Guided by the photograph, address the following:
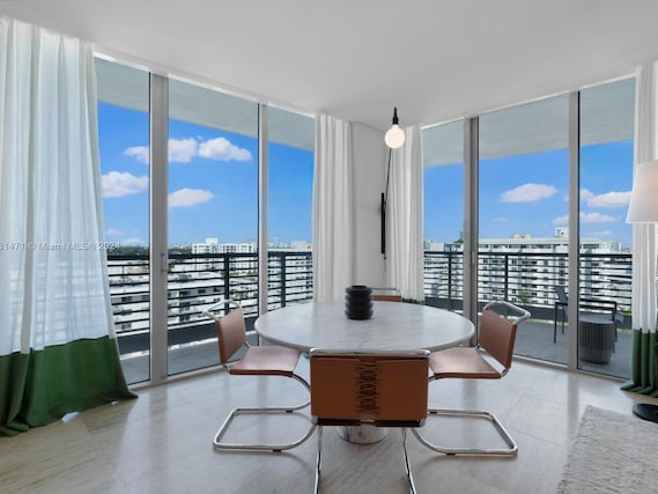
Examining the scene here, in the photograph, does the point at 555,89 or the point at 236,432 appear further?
the point at 555,89

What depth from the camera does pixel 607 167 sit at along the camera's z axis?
3207 millimetres

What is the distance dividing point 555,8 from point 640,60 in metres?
1.22

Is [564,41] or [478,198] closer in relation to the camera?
[564,41]

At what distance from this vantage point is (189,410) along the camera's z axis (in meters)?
2.56

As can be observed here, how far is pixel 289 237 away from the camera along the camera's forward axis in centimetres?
410

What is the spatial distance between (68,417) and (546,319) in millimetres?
4561

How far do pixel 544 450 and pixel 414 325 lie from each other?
101 centimetres

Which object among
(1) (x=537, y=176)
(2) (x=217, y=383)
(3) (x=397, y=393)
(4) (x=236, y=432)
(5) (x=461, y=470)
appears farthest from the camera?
(1) (x=537, y=176)

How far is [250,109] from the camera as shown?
369cm

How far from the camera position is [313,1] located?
81.7 inches

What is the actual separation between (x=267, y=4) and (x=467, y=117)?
2.62 meters

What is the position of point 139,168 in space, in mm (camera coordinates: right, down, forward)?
(-1606, -668, 3075)

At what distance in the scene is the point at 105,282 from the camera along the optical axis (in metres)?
2.64

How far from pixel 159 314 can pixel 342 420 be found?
215cm

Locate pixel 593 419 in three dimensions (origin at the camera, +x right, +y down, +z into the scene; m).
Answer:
(1.75, 1.14, 2.27)

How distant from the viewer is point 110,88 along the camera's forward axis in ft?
10.5

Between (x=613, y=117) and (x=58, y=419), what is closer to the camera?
(x=58, y=419)

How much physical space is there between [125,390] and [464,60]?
359 cm

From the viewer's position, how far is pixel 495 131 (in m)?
4.06

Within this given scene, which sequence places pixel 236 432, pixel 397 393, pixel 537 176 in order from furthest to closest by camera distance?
1. pixel 537 176
2. pixel 236 432
3. pixel 397 393

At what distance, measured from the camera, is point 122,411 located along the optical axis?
2.54m

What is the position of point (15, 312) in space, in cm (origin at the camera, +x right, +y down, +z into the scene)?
(-197, 42, 231)
